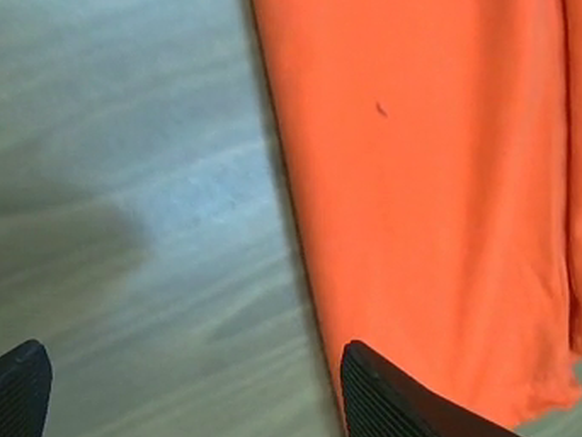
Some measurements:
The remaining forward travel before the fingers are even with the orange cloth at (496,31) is 12.6 cm.
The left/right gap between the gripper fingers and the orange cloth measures 10.1 cm right.
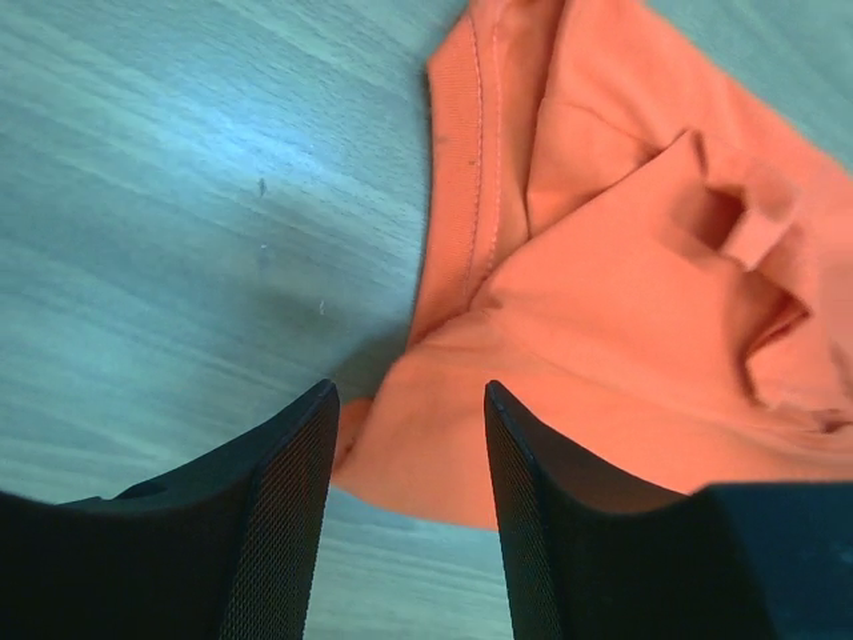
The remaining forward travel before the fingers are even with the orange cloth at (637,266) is 7.6 cm.
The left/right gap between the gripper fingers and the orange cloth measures 9.2 cm right.
